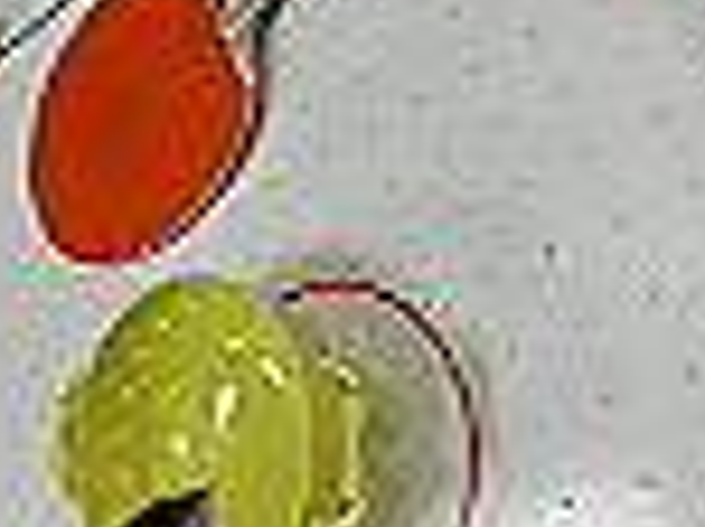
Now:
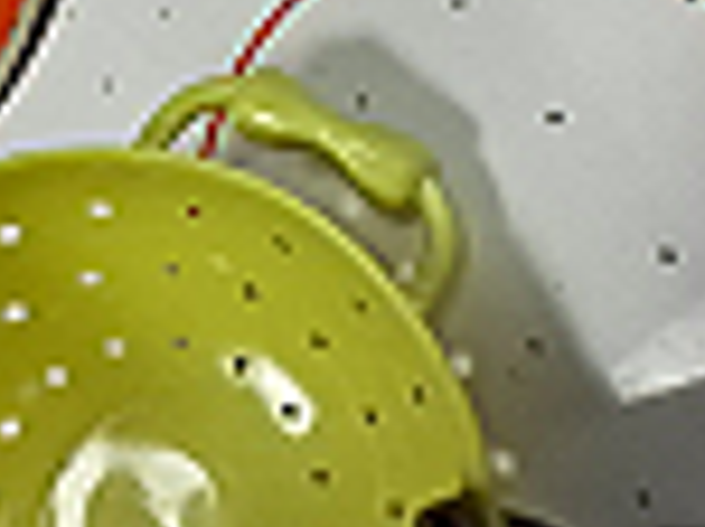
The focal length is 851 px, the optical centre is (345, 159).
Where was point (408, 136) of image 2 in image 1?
[333, 378]
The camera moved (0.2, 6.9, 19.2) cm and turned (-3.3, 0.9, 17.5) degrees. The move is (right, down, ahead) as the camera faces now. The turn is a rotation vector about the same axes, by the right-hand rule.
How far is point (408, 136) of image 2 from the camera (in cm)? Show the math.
Match in image 1: (333, 378)
Lens distortion: small
Corrected for the turn = (333, 378) rotated by (3.3, -0.9, -17.5) degrees = (378, 323)
Parallax in y = 323 − 136 = 187 px
Pixels from centre = 323 − 159 = 164 px
Depth = (focal length × move down − pixels from centre × move ahead) ÷ parallax = (851 × 6.9 − 164 × 19.2) ÷ 187 = (5871.9 − 3148.8) ÷ 187 = 2723.1 ÷ 187 = 14.6 cm
